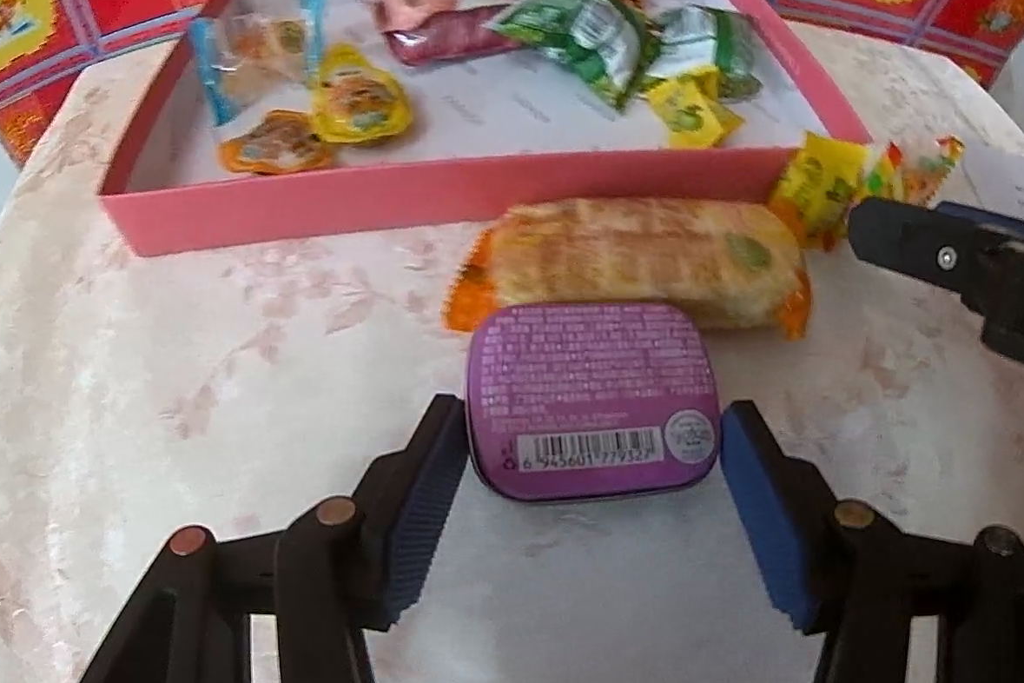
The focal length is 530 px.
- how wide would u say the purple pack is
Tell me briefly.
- About 5.7 centimetres across.
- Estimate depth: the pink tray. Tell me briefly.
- 14.9 centimetres.
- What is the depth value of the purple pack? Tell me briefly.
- About 11.4 centimetres from the camera.
